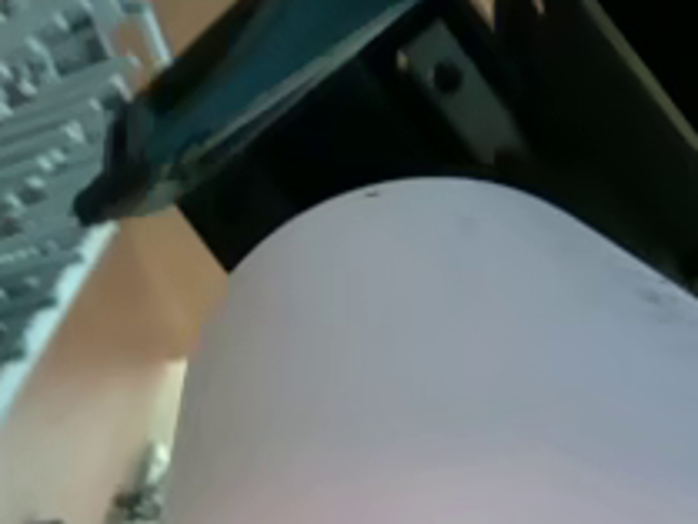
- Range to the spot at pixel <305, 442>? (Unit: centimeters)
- Maybe 8.0 centimeters.
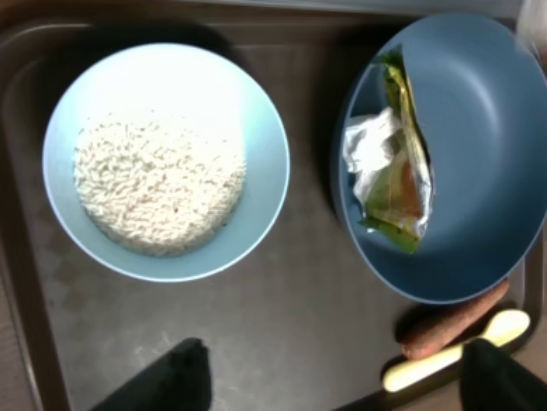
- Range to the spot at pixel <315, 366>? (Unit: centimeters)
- Maybe 33.9 centimeters.
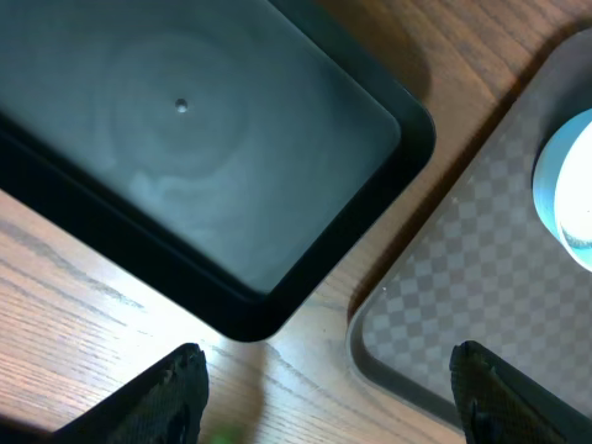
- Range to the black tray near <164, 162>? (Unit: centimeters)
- Maybe 27.1 centimeters.
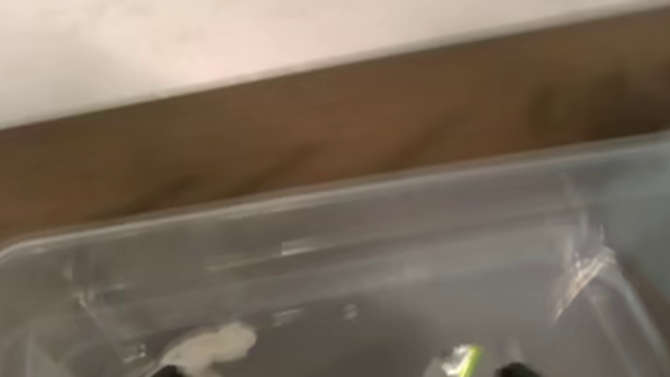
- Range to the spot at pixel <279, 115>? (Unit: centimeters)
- Maybe 35.2 centimeters.
